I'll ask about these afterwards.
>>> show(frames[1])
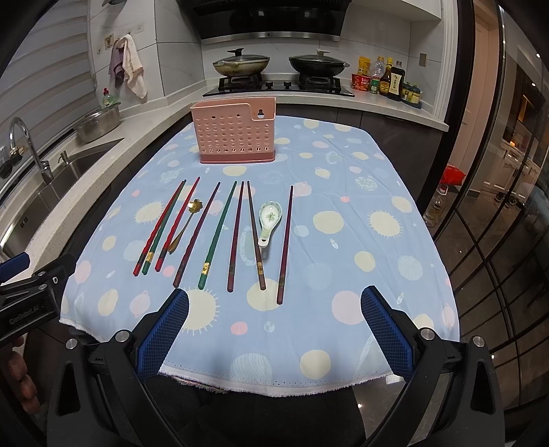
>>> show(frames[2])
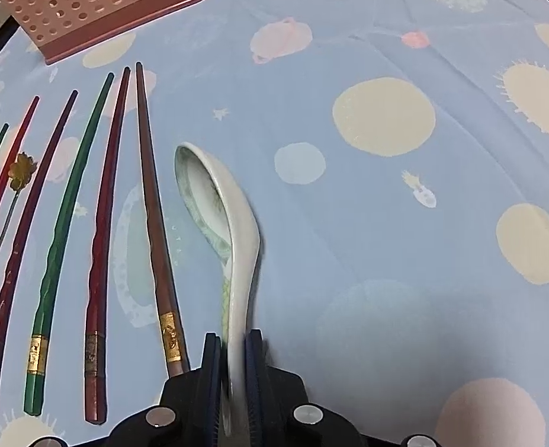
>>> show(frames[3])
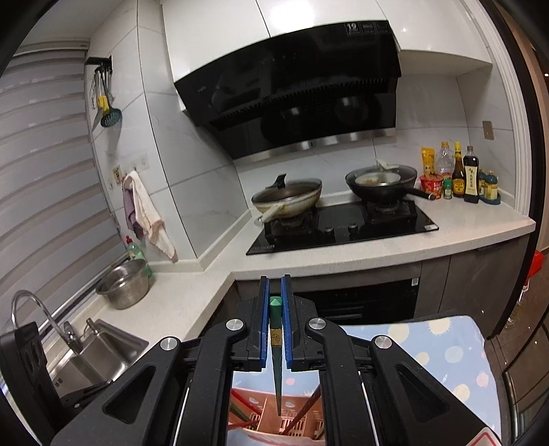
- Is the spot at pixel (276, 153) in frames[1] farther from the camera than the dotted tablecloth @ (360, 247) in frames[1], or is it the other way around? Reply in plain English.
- the spot at pixel (276, 153) in frames[1]
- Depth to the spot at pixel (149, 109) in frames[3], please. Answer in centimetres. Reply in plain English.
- Roughly 58.7 cm.
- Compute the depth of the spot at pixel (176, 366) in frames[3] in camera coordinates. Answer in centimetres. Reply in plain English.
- About 5.7 cm from the camera.
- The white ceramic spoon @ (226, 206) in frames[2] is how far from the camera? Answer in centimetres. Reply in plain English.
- It's 14.3 cm away.
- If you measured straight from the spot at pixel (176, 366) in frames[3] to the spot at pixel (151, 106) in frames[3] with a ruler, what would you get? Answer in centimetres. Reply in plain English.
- It comes to 85.8 cm.
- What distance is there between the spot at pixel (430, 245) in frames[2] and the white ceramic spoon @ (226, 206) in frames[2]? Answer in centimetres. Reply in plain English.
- About 8.2 cm.
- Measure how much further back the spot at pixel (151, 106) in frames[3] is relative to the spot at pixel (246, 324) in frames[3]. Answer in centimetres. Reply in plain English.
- It's 51.4 cm farther away.
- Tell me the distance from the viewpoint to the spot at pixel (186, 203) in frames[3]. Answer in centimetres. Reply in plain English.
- The spot at pixel (186, 203) in frames[3] sits about 77.8 cm away.
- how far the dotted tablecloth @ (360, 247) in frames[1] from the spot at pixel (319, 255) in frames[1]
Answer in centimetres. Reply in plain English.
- Best guess: 6.8 cm.
